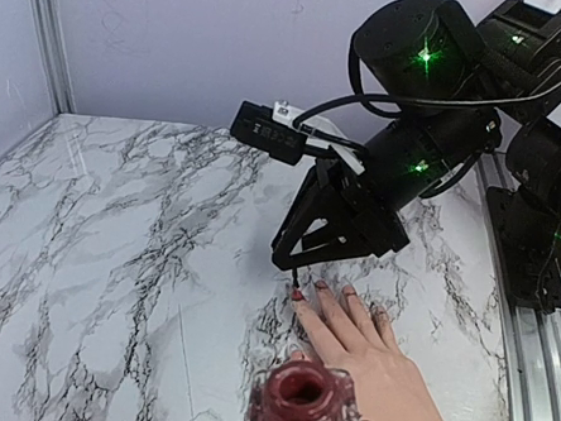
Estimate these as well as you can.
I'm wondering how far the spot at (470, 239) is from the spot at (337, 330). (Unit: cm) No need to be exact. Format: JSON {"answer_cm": 21}
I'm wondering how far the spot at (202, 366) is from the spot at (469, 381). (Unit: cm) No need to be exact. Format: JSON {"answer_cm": 22}
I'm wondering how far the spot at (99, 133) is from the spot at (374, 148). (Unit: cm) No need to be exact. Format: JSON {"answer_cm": 49}
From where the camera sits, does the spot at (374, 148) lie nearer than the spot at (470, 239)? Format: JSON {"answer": true}
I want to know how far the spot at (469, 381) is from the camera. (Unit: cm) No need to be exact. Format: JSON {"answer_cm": 30}
